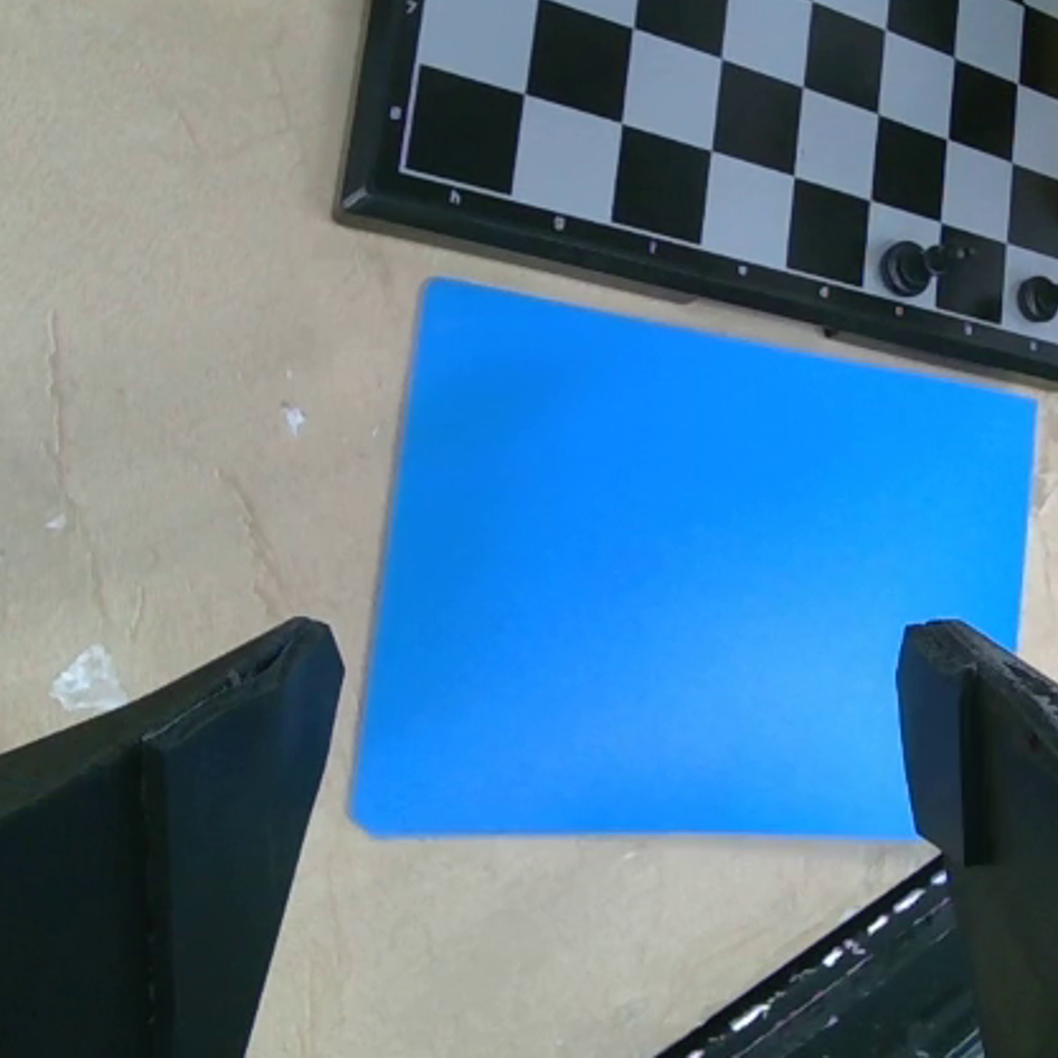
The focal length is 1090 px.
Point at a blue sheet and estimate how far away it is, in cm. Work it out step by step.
Position in the image: (691, 513)
Edges: (666, 832), (737, 340)
Apparent size = sqrt((737 - 666)**2 + (832 - 340)**2) = 497 px
True size ~ 15.9 cm
Distance = focal length * true size / apparent size = 1090 * 15.9 / 497 = 34.9 cm
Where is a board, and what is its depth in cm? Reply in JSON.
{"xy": [729, 74], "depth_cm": 35.4}
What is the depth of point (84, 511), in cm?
27.8
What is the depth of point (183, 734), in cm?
10.1
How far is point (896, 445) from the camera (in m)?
0.382
